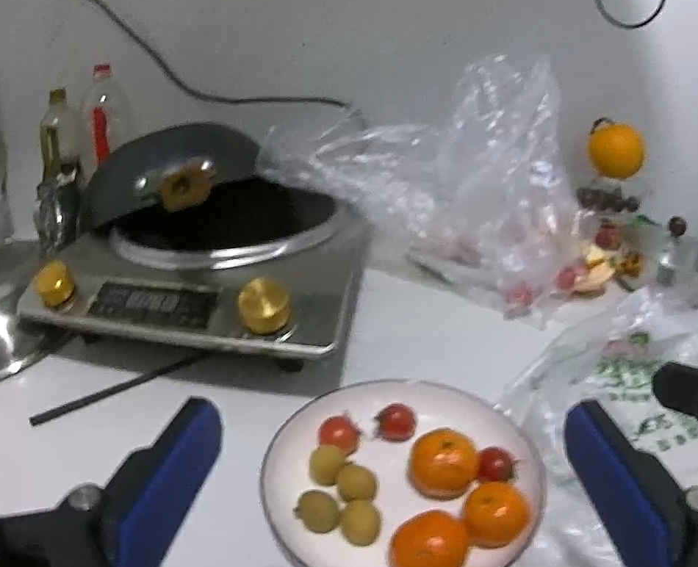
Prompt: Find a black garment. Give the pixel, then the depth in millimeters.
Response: not in this picture

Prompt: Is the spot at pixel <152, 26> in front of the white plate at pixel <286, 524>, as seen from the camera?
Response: no

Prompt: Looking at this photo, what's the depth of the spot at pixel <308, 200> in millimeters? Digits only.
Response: 502

